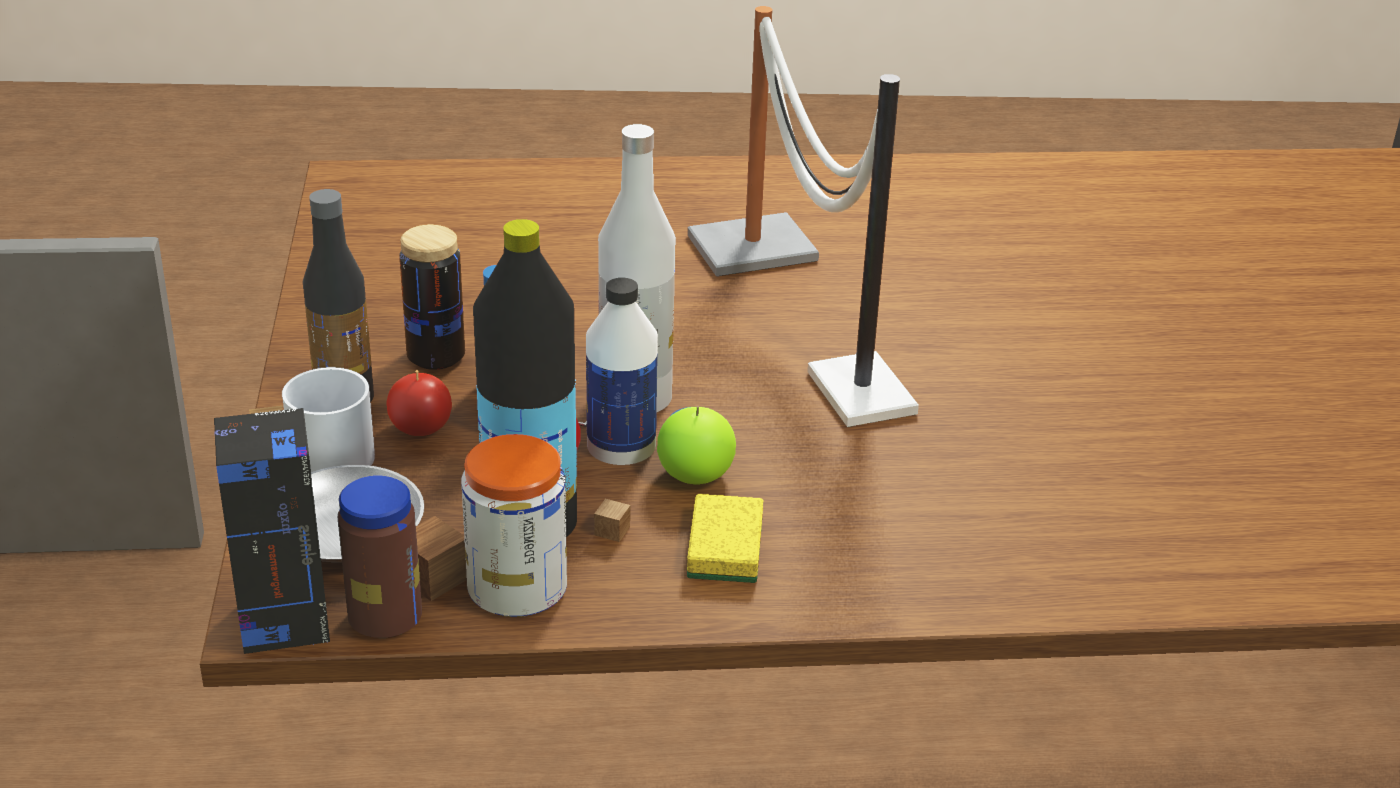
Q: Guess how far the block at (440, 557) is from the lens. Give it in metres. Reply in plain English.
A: Estimated at 1.60 m.
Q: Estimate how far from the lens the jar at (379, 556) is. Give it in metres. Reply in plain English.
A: Approximately 1.52 m.
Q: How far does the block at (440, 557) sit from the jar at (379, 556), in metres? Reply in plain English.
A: Straight line: 0.09 m.
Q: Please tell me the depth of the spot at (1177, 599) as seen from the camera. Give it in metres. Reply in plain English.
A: Approximately 1.65 m.
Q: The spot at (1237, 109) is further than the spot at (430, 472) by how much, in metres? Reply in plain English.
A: Estimated 2.91 m.
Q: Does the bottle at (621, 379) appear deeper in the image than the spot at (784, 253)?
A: no
